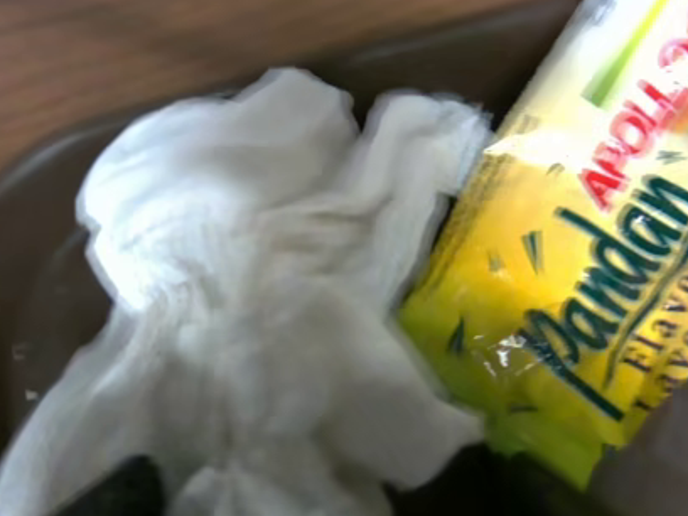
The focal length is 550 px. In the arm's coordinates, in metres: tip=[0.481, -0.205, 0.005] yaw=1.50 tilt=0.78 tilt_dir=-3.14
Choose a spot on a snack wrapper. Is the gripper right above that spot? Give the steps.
Snack wrapper: at (626, 238)
Going straight down, the gripper lands at: (321, 482)
Error right in the image ≈ 0.052 m
Error up in the image ≈ 0.040 m
Image right, in the arm's axes = (cos(yaw), sin(yaw)) = (cos(1.50), sin(1.50)) = (0.071, 0.997)
Image up, in the arm's axes = (-sin(yaw), cos(yaw)) = (-0.997, 0.071)
Move = error right · image right + error up · image up = 0.052 · (0.071, 0.997) + 0.040 · (-0.997, 0.071) = (-0.036, 0.055) m
Target = tip + move = (0.481, -0.205) + (-0.036, 0.055) = (0.445, -0.150) m
Distance to move = √((-0.036)² + 0.055²) = 0.066 m
Lined up (within 0.02 m)? 0.066 ≥ 0.02, so no
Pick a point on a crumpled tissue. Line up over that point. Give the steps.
Crumpled tissue: at (274, 322)
Going straight down, the gripper lands at: (321, 482)
Error right in the image ≈ -0.006 m
Error up in the image ≈ 0.024 m
Image right, in the arm's axes = (cos(yaw), sin(yaw)) = (cos(1.50), sin(1.50)) = (0.071, 0.997)
Image up, in the arm's axes = (-sin(yaw), cos(yaw)) = (-0.997, 0.071)
Move = error right · image right + error up · image up = -0.006 · (0.071, 0.997) + 0.024 · (-0.997, 0.071) = (-0.024, -0.004) m
Target = tip + move = (0.481, -0.205) + (-0.024, -0.004) = (0.457, -0.209) m
Distance to move = √((-0.024)² + (-0.004)²) = 0.024 m
Lined up to begin with (within 0.02 m)? 0.024 ≥ 0.02, so no
